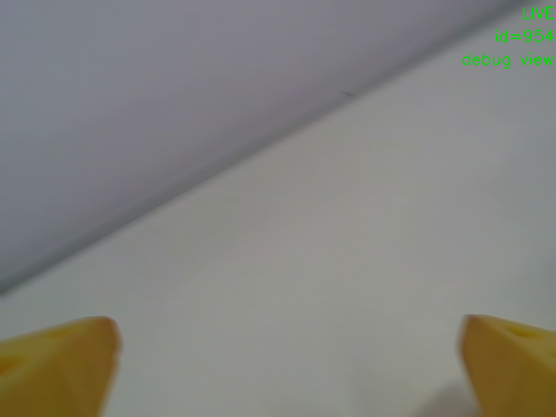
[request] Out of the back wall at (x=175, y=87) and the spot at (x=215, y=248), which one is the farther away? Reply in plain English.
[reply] The spot at (x=215, y=248) is farther.
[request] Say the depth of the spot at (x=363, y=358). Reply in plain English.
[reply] Roughly 344 millimetres from the viewpoint.
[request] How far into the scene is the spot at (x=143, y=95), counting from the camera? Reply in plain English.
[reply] About 381 millimetres.
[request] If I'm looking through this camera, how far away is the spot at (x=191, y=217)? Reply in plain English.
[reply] I'd say 477 millimetres.
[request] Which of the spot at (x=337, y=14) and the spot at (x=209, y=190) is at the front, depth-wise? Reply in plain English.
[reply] Going with the spot at (x=337, y=14).
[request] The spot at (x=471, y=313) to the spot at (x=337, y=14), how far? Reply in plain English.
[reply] Just about 362 millimetres.
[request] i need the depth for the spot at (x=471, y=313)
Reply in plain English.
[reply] Maybe 335 millimetres.
